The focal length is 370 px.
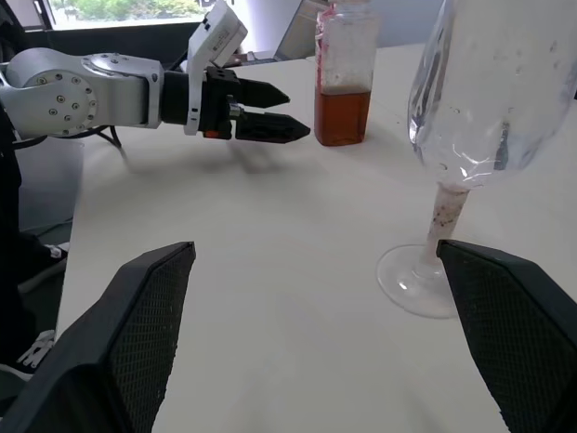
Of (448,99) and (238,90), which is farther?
(238,90)

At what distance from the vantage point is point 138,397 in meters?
0.065

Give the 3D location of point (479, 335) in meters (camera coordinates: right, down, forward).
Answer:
(0.044, 0.027, 0.084)

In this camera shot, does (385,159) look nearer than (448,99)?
No

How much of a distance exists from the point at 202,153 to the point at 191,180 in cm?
5.4

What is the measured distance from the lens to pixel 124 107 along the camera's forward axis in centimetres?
31.6

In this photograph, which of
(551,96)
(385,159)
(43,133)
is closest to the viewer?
(551,96)

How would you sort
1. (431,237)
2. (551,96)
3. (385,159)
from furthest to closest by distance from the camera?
(385,159) > (431,237) > (551,96)

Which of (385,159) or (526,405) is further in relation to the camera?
(385,159)

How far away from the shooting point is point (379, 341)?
0.706 ft

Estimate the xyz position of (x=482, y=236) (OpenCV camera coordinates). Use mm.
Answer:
(152, 16, 288)

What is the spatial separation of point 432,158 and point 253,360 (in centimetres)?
14.3

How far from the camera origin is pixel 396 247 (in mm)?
279

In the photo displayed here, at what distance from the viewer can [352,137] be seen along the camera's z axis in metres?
0.416

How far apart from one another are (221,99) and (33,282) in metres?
1.101

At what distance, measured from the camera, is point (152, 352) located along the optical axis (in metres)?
0.071

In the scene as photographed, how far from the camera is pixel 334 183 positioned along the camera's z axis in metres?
0.354

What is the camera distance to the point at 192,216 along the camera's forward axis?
1.031 feet

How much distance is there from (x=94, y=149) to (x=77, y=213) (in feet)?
0.413

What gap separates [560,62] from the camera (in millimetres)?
135

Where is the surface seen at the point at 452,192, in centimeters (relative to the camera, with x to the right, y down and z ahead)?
(8.5, -1.2, 19.2)

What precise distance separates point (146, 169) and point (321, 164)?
18.3 centimetres

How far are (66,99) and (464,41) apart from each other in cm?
28.9
